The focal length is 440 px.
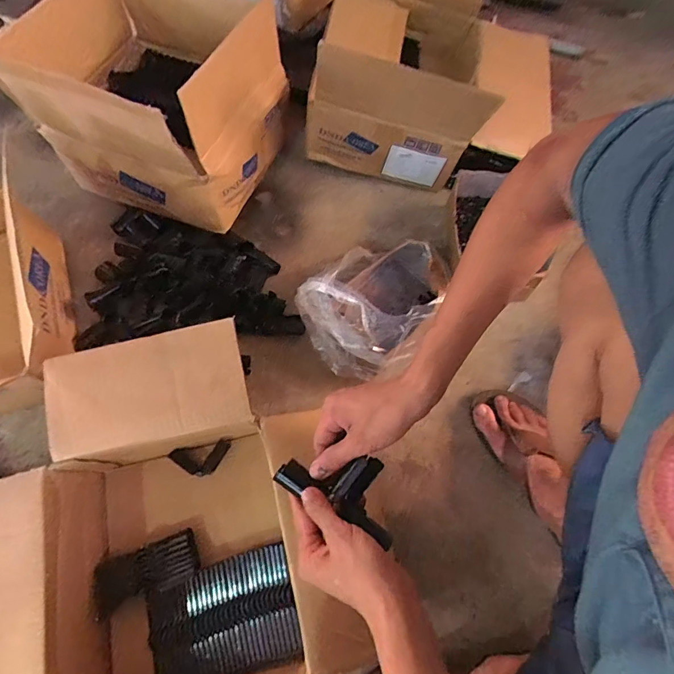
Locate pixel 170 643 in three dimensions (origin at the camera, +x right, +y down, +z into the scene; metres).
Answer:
(-0.215, 0.396, 0.574)

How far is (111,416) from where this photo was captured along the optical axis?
1.862 feet

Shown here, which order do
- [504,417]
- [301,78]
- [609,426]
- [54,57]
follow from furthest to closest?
1. [301,78]
2. [54,57]
3. [504,417]
4. [609,426]

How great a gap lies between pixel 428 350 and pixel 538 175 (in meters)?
0.184

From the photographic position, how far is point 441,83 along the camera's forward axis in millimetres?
636

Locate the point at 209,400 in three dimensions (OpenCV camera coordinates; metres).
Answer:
(-0.168, 0.083, 0.584)

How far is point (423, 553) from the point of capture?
66.3cm

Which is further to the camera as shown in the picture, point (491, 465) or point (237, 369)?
point (491, 465)

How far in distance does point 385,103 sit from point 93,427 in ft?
2.067

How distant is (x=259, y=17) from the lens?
68.7cm

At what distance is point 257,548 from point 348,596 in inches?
11.36

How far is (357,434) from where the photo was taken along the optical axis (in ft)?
1.436

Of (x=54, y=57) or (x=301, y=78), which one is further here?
(x=301, y=78)

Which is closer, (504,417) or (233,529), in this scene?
(233,529)

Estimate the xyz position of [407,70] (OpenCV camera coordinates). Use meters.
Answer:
(0.098, -0.369, 0.616)

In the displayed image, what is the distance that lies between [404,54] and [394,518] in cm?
96.1

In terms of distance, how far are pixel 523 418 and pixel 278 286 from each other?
0.478 metres

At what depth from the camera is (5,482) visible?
0.566m

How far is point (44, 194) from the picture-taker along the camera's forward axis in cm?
87.0

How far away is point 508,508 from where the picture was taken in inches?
27.18

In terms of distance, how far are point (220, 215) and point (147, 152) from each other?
0.150 meters

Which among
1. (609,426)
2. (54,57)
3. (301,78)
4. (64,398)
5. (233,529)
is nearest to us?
(609,426)

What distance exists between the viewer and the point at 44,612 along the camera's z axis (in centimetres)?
52.2
